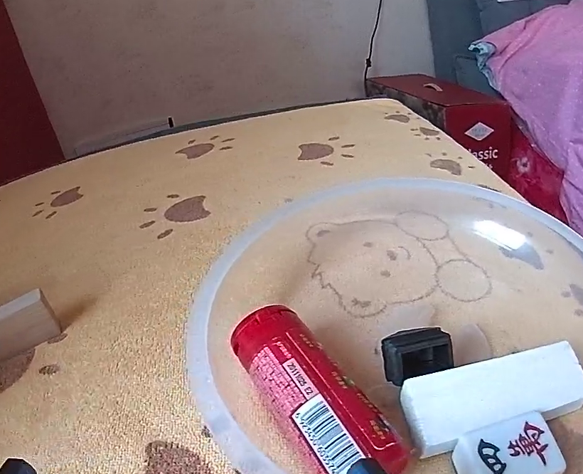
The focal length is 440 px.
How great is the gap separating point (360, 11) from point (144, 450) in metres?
1.74

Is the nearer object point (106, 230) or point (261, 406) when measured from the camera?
point (261, 406)

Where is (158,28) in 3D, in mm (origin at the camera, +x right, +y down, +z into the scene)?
(-436, -803, 1459)

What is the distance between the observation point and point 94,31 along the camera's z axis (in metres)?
1.41

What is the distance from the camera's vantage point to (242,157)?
0.43m

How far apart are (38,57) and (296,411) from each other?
5.674 feet

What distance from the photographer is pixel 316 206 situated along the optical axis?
26.3cm

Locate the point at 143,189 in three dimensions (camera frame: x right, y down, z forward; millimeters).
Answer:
(-135, -48, 396)

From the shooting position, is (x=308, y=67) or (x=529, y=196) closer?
(x=529, y=196)

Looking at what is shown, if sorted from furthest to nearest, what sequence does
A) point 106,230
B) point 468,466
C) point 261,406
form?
1. point 106,230
2. point 261,406
3. point 468,466

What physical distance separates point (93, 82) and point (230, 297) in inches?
62.63

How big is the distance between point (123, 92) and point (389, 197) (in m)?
1.54

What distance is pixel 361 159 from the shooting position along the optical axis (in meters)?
0.40

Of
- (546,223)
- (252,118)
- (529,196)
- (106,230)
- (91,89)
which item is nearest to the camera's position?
(546,223)

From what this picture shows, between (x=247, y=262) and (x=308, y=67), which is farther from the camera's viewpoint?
(x=308, y=67)

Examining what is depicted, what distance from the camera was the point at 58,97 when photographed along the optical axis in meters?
1.48

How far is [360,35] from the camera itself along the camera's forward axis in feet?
5.24

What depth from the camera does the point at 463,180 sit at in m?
0.35

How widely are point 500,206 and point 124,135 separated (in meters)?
1.62

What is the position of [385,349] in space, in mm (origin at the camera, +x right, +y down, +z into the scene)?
(41, 46, 181)

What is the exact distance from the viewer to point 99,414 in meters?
0.18

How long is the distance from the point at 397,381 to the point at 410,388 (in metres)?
0.01

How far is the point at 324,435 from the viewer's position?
5.50 inches
